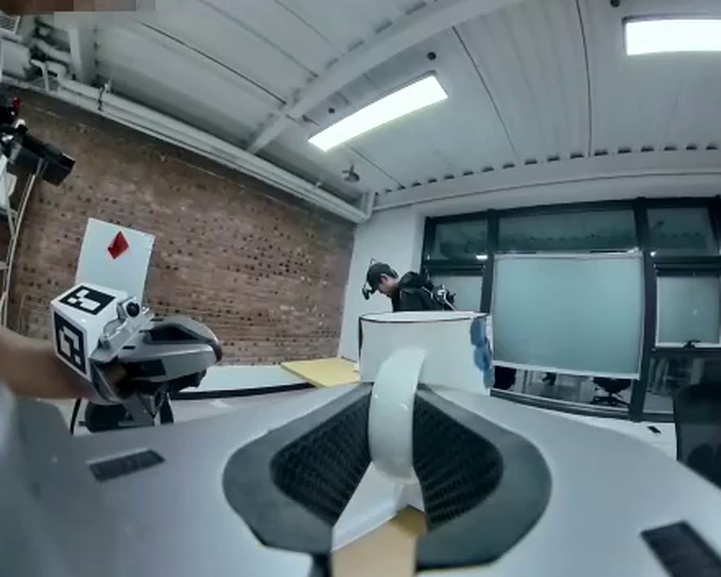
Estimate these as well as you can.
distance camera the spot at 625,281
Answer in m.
Maybe 1.70 metres.

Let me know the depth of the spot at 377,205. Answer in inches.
Maybe 140 inches.

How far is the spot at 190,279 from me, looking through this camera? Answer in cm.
Estimated at 245 centimetres.

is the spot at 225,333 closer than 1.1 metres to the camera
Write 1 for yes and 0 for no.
0

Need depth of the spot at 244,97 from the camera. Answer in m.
1.85 metres.

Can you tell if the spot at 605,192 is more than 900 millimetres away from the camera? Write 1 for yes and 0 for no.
1

